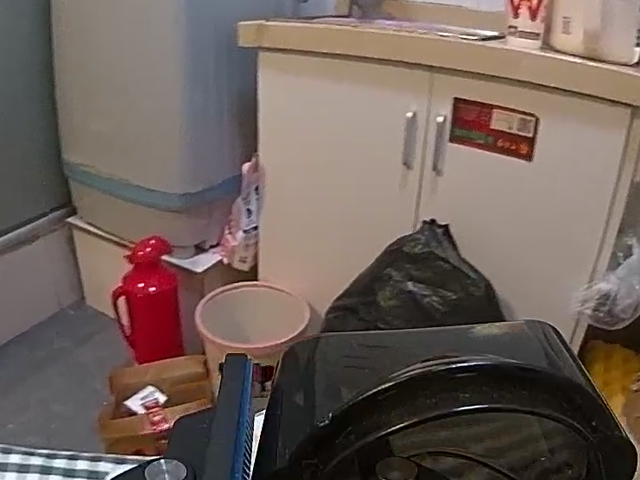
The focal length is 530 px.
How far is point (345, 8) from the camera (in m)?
1.263
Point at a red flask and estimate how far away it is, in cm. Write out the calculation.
Pixel: (148, 292)
Opposite edges: (112, 305), (177, 295)
Size in pixels = √((177 - 112)² + (305 - 295)²) = 66 px
Real size ≈ 14.1 cm
Depth = focal length × real size / size in pixels = 530 × 14.1 / 66 = 113.2 cm
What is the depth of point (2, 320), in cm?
128.5
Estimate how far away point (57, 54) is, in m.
1.161
